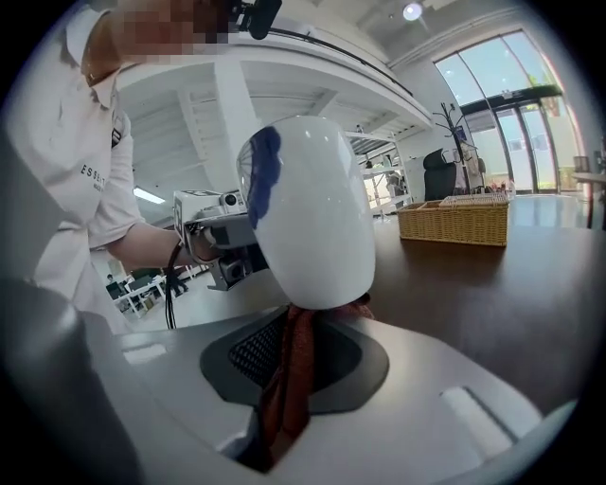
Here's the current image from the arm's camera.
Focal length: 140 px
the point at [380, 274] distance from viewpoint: 28.3 cm.
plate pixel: Not in view.
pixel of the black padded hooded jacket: No black padded hooded jacket in view.
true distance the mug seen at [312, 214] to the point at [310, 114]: 302.9 cm.
